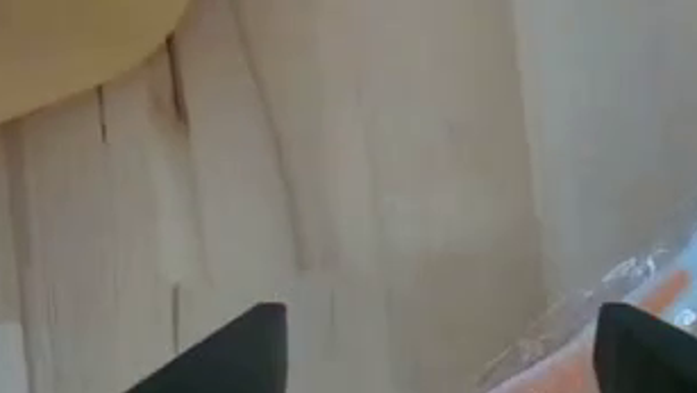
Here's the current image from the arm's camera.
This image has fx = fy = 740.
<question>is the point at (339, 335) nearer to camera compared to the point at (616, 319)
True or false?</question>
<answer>false</answer>
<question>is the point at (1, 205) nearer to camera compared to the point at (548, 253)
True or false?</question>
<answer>false</answer>
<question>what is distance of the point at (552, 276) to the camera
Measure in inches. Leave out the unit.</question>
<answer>5.7</answer>
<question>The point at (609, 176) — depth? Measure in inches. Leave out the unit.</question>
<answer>5.5</answer>
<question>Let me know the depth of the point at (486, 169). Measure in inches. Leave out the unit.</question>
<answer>5.8</answer>
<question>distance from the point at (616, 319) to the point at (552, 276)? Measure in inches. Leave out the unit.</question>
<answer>1.8</answer>
